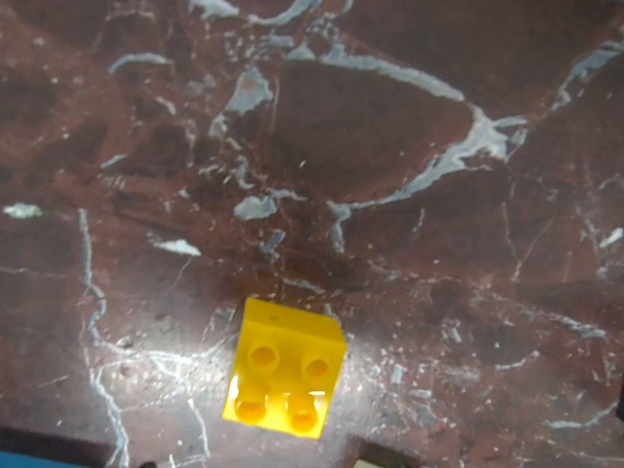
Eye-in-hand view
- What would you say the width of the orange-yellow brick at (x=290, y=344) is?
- Approx. 3.1 centimeters.
